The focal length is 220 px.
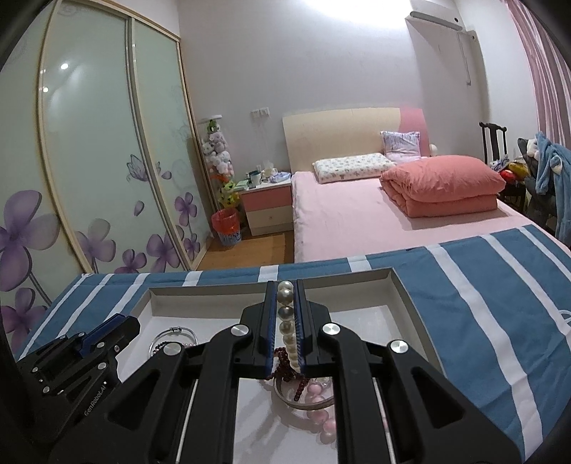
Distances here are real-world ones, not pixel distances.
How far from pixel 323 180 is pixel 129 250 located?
1419 mm

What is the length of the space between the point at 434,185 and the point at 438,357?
3.275 ft

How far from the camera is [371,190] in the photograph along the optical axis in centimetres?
137.5

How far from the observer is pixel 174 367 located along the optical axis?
54 mm

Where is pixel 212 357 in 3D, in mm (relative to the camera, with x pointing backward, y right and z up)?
(-62, -24, -41)

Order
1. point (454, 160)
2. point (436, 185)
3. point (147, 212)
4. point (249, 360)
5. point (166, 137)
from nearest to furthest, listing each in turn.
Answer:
point (249, 360), point (436, 185), point (454, 160), point (147, 212), point (166, 137)

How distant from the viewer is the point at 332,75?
5.416 feet

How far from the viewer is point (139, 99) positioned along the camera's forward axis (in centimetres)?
102.7

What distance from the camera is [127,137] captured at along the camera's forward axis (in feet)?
3.356

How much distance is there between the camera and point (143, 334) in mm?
223

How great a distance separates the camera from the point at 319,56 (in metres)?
1.568

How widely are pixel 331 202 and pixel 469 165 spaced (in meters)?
0.887

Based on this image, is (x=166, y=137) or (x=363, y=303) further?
(x=166, y=137)

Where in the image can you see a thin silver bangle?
(175, 337)

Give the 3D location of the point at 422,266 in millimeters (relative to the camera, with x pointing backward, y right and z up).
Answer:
(-257, 186, -48)

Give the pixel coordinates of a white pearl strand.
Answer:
[287,321]

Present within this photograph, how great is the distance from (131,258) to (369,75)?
7.985 ft

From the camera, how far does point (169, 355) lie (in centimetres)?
5.9

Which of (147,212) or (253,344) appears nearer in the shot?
(253,344)
